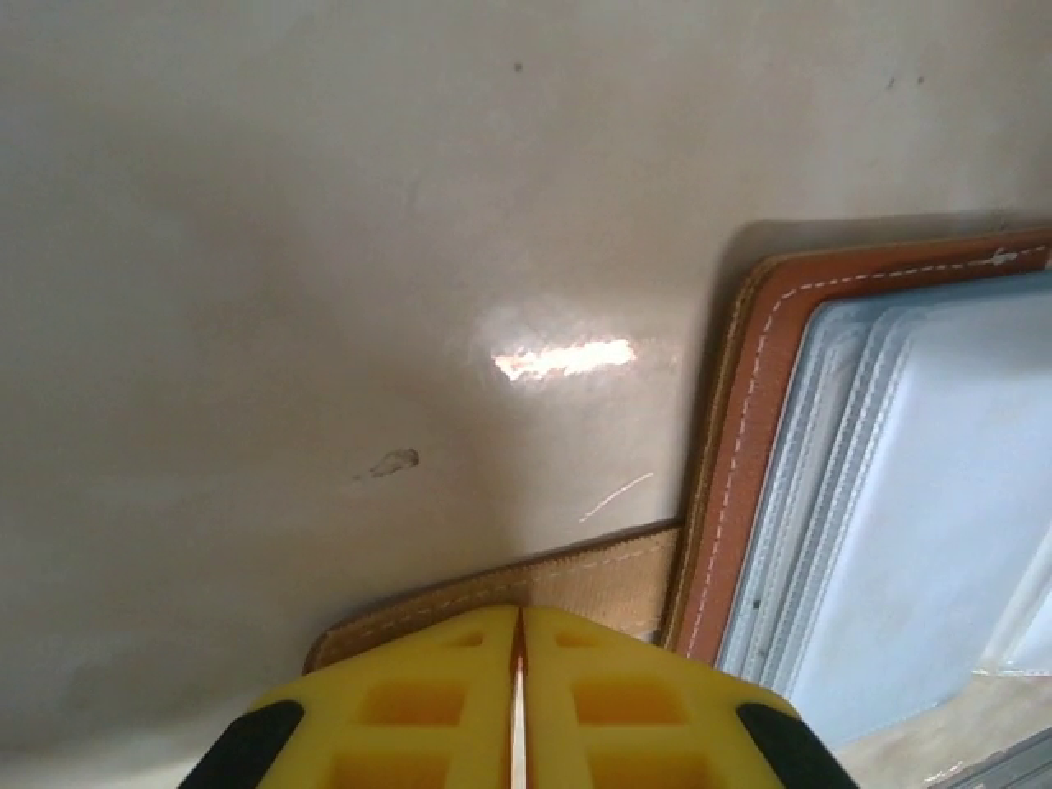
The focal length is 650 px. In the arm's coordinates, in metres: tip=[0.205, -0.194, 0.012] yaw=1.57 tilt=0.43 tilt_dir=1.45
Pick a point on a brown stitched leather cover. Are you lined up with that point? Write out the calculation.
Brown stitched leather cover: at (783, 291)
Where the gripper would land: (516, 627)
Gap right in the image ≈ 0.032 m
Gap up in the image ≈ 0.049 m
Image right, in the arm's axes = (cos(yaw), sin(yaw)) = (cos(1.57), sin(1.57)) = (0.001, 1.000)
Image up, in the arm's axes = (-sin(yaw), cos(yaw)) = (-1.000, 0.001)
Move = gap right × image right + gap up × image up = 0.032 × (0.001, 1.000) + 0.049 × (-1.000, 0.001) = (-0.049, 0.032) m
New position = tip + move = (0.205, -0.194) + (-0.049, 0.032) = (0.156, -0.162) m
Length of the move = √((-0.049)² + 0.032²) = 0.059 m
Lined up (within 0.02 m)? 0.059 ≥ 0.02, so no
